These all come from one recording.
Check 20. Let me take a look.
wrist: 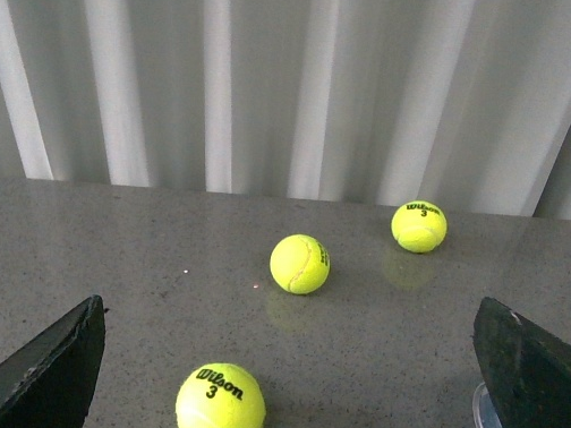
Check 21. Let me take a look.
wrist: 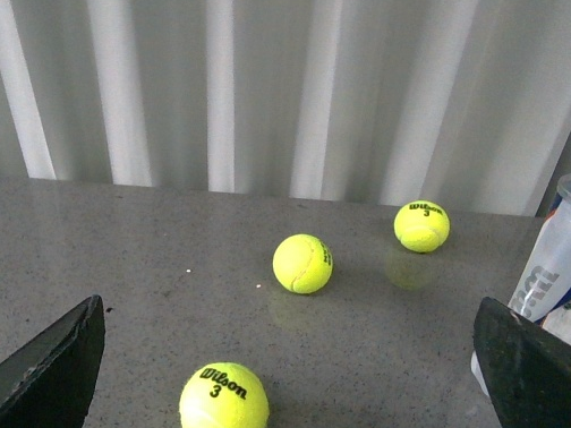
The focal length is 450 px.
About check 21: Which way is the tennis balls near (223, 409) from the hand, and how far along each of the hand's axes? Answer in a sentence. Expressed in the hand's own frame, the displacement to the tennis balls near (223, 409) is 2.4 cm to the left, 21.3 cm down and 13.7 cm forward.
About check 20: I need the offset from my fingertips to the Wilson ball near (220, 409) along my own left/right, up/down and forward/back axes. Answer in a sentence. For the jaws to reach the Wilson ball near (220, 409), they need to travel 2.6 cm to the left, 21.3 cm down and 13.8 cm forward.
